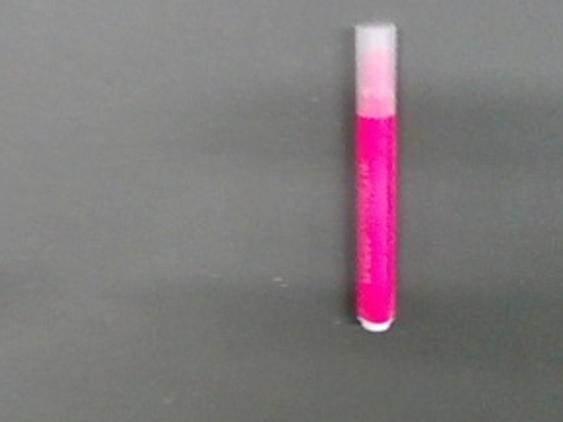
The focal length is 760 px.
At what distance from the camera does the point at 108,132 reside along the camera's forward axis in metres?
0.322

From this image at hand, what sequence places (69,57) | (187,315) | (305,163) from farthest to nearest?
(187,315), (305,163), (69,57)

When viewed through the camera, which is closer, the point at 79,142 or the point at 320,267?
the point at 79,142

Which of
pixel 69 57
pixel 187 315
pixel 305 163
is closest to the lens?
pixel 69 57

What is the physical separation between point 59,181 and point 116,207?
0.090ft

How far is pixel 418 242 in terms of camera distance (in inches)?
13.60

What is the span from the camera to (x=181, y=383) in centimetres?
36.4

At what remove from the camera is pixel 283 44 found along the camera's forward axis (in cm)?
31.4

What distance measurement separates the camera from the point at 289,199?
33.6 cm

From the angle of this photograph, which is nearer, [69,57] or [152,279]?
[69,57]

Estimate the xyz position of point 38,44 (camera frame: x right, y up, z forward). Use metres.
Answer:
(-0.101, 0.070, 0.308)

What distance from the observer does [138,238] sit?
1.112ft

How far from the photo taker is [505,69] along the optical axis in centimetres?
32.2

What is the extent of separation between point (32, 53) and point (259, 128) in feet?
0.330

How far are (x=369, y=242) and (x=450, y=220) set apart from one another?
0.122ft

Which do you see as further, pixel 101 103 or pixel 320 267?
pixel 320 267

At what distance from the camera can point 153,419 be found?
1.216 ft

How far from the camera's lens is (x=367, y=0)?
0.310 m

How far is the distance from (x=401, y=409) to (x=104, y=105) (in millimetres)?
201

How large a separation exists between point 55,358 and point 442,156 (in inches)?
7.93

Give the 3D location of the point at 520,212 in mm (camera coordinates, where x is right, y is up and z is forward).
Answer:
(102, -1, 343)

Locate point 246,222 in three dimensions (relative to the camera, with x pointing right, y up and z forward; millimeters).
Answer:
(-16, -5, 339)

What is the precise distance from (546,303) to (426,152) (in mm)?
92
